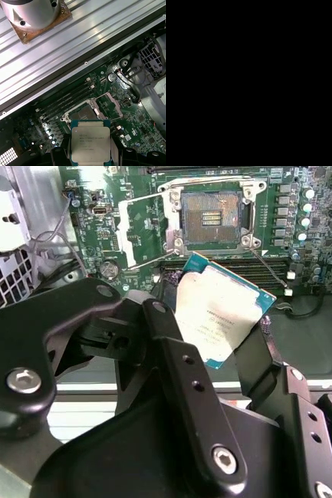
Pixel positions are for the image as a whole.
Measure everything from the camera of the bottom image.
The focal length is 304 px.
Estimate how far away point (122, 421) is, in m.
0.07
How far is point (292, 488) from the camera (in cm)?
7.1
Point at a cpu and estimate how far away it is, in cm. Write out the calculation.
Pixel: (217, 318)
Endpoints: (176, 294), (248, 335)
Apparent size = √((248 - 176)² + (335 - 294)²) = 83 px
Real size ≈ 4.1 cm
Distance = focal length × real size / apparent size = 304 × 4.1 / 83 = 15.0 cm
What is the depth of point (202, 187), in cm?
28.6
